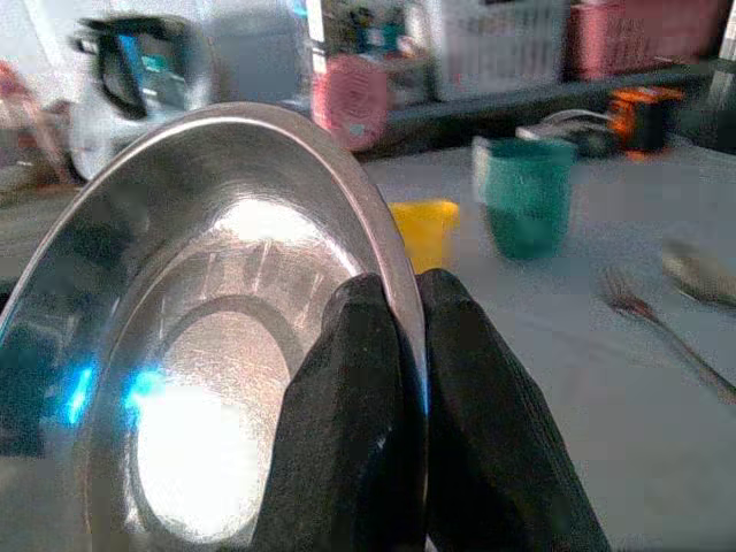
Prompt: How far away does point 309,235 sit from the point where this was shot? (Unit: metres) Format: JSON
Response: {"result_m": 0.137}

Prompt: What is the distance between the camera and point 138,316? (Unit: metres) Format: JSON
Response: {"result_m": 0.168}

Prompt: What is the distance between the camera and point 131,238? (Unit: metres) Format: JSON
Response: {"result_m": 0.161}

